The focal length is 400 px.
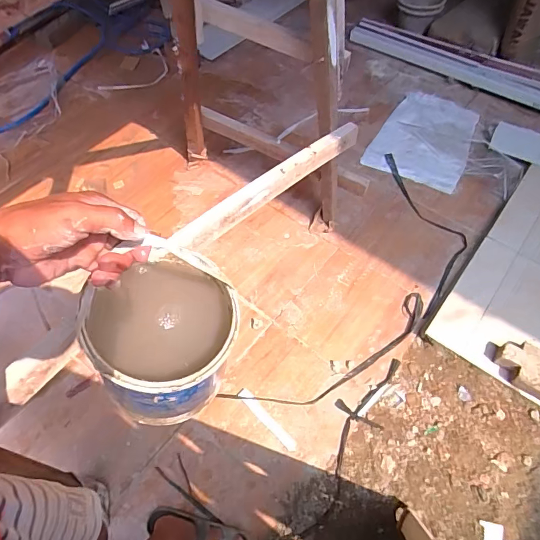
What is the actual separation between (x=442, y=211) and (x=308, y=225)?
51.0 cm

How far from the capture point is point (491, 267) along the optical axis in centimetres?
134.2

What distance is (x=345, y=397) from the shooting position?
1.162 meters

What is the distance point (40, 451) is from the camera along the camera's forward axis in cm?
108.6

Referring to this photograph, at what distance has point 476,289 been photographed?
4.256 ft

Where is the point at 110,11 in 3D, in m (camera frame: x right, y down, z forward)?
(-0.791, -1.280, 2.002)

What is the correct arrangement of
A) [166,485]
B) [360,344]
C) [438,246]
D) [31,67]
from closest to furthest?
[166,485] < [360,344] < [438,246] < [31,67]

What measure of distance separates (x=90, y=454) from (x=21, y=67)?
1679 mm

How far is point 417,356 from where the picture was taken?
4.000 feet

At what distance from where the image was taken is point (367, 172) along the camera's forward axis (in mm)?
1587

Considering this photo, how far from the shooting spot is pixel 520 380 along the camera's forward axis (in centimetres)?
110.2

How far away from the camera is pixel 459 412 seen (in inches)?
43.86

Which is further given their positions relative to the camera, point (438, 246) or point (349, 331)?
point (438, 246)

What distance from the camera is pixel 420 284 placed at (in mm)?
1345

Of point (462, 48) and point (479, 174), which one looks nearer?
point (479, 174)

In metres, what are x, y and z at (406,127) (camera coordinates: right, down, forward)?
(0.575, -0.602, 1.707)

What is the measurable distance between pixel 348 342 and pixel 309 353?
125mm

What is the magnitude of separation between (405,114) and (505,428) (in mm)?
1269

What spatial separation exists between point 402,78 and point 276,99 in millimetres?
599

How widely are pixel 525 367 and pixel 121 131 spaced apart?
5.380 ft

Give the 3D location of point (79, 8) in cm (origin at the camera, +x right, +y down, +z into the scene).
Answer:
(-94.4, -129.9, 201.0)

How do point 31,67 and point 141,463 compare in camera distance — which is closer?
point 141,463

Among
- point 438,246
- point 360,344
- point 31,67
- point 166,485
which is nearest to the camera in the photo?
point 166,485
